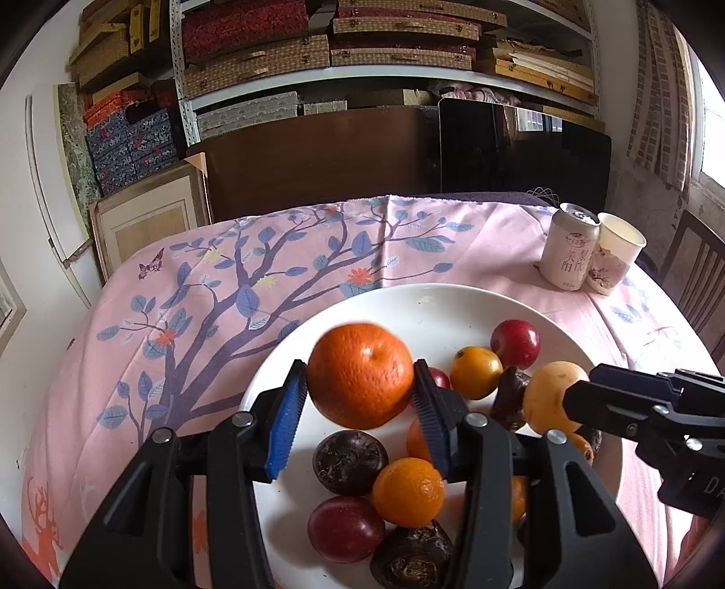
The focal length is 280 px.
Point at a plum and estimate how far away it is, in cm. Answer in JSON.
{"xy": [348, 461], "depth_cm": 13.2}
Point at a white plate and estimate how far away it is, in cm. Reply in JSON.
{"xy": [439, 320], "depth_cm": 23.2}
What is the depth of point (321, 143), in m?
0.873
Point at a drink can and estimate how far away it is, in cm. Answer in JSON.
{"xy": [570, 244], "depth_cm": 23.1}
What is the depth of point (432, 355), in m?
0.212
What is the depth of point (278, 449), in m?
0.071
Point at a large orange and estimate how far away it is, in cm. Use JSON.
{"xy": [358, 367], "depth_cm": 9.5}
